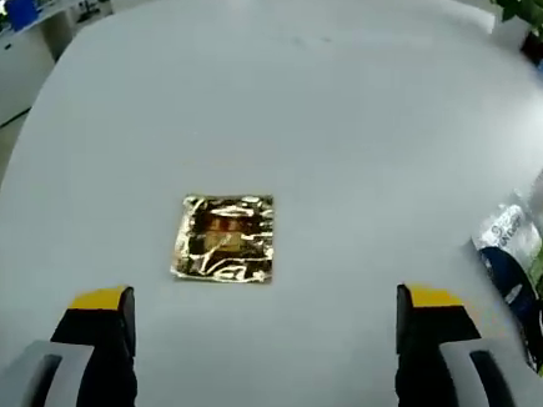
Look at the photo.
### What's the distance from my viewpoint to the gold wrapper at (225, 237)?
Roughly 17cm

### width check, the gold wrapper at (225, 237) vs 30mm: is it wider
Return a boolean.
True

